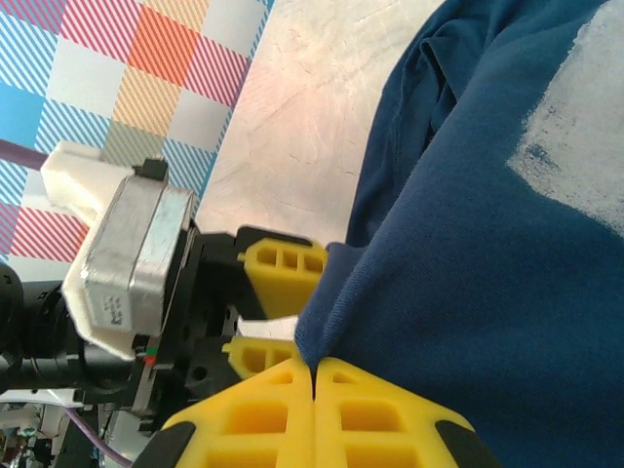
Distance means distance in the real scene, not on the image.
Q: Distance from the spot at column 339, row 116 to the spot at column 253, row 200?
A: 6.7 inches.
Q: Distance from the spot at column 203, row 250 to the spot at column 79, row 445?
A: 53.7 inches.
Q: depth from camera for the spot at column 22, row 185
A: 22.6 inches.
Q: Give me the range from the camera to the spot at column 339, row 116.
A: 15.0 inches.
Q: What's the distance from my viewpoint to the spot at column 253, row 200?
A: 19.5 inches.
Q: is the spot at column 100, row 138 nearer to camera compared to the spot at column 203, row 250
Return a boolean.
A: False
